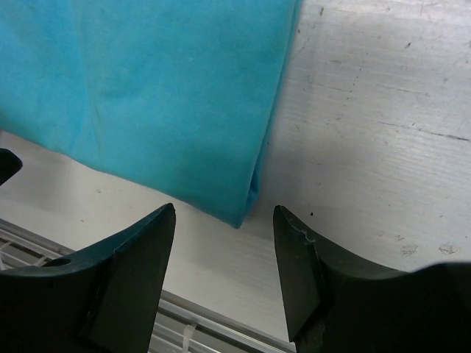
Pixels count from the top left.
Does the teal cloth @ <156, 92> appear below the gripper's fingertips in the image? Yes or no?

no

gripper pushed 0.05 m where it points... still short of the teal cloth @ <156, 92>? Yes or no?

no

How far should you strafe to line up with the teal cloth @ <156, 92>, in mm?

left 30 mm

